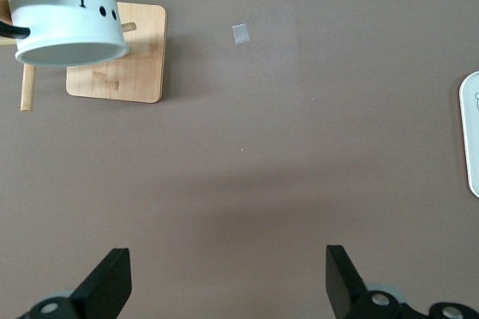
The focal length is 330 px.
How far is the cup @ x=64, y=14 in front of your fingers, counting only the gripper's forward direction?
=> about 112 millimetres
Horizontal and vertical move so the jaws point at the cup @ x=64, y=14?
=> left: 139 millimetres and up: 145 millimetres
